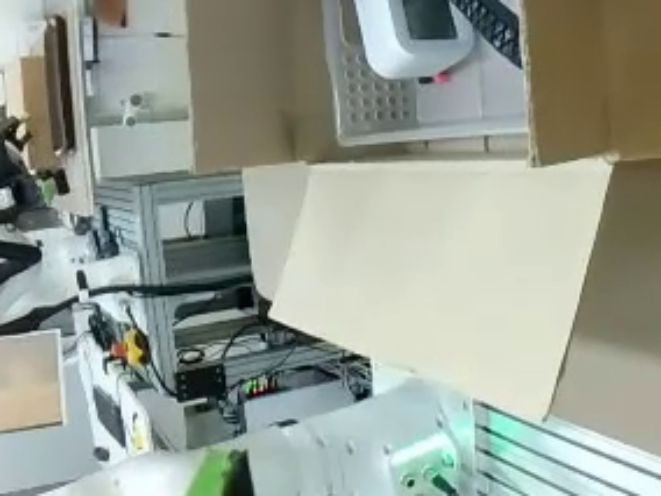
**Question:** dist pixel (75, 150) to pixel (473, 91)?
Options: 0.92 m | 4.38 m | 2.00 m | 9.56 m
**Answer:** 2.00 m

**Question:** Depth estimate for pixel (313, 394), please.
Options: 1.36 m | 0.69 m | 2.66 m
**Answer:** 2.66 m

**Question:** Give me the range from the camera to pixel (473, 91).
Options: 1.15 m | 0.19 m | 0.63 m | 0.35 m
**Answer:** 0.63 m

